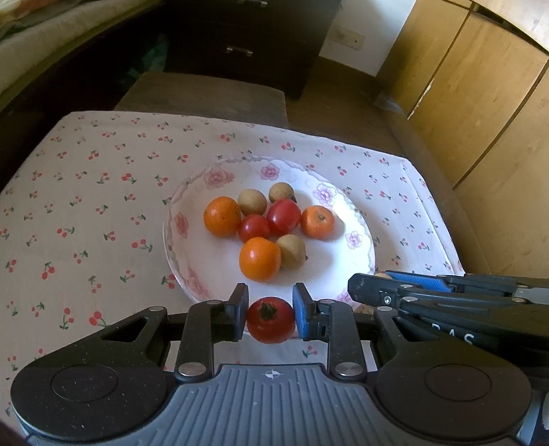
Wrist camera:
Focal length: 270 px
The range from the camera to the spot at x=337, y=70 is 118.3 cm.
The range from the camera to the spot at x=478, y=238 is 61.3 cm.
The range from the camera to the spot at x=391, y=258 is 27.9 cm.
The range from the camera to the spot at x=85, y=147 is 25.7 cm.
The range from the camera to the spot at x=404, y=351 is 6.3 cm.
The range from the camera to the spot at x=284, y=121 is 40.3 cm.
